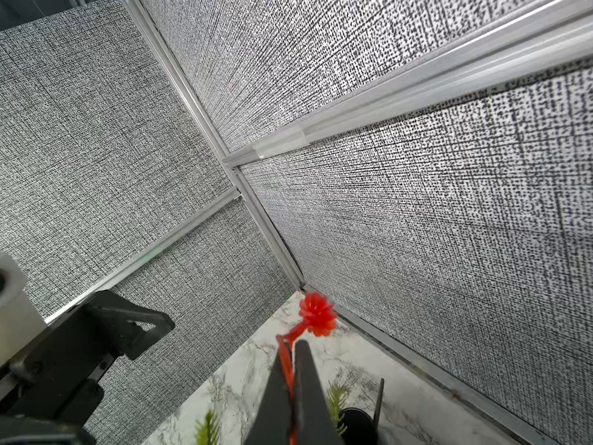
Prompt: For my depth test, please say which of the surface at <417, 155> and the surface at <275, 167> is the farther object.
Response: the surface at <275, 167>

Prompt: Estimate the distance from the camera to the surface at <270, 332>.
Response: approx. 792 mm

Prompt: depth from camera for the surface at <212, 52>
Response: approx. 471 mm

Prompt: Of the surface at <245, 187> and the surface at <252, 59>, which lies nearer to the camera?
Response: the surface at <252, 59>

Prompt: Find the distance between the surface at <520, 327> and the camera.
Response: approx. 279 mm

